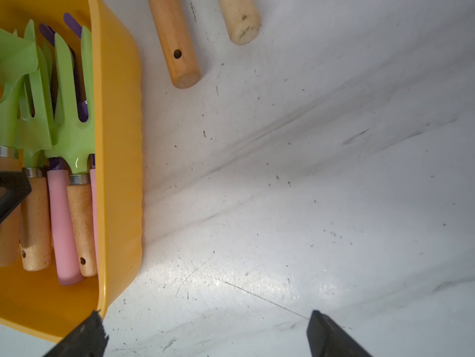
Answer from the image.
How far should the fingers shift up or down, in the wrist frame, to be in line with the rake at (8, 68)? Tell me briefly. Should be 9.6 centimetres up.
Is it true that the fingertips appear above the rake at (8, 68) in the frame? No.
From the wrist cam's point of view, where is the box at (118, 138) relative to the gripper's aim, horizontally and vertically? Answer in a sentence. You'd go 6.3 centimetres to the left and 5.5 centimetres up.
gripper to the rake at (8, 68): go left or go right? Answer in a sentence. I'd say left.
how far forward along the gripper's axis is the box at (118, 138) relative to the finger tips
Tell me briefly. 8.9 centimetres from the fingertips.
